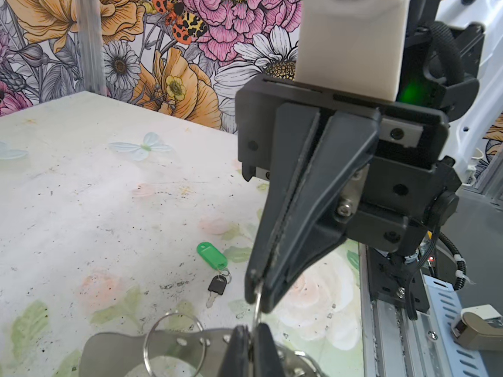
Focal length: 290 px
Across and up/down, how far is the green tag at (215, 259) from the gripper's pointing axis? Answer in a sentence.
The gripper should go 5.0 cm left and 17.0 cm down.
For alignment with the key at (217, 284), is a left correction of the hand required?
Yep.
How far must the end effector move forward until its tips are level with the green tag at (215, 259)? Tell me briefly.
About 22.9 cm along the axis.
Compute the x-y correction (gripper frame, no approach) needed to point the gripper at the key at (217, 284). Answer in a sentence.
The in-plane displacement from the gripper axis to the key at (217, 284) amounts to 4.3 cm left and 17.3 cm down.
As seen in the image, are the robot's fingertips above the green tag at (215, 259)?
Nope.
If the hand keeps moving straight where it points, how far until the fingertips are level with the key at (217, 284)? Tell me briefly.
19.2 cm.
